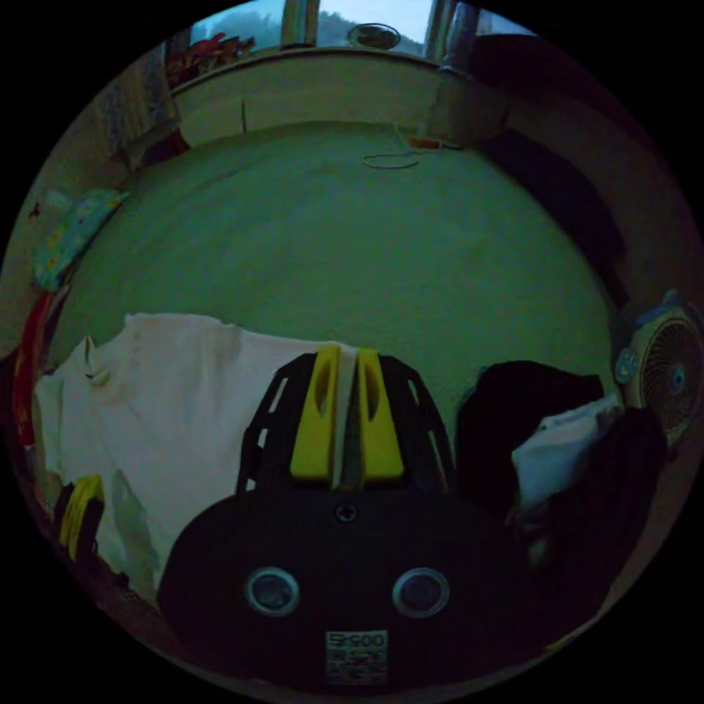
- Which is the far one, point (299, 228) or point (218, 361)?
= point (299, 228)
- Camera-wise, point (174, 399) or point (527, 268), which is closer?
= point (174, 399)
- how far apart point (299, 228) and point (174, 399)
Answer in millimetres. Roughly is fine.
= 362
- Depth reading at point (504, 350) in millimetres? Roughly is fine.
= 268
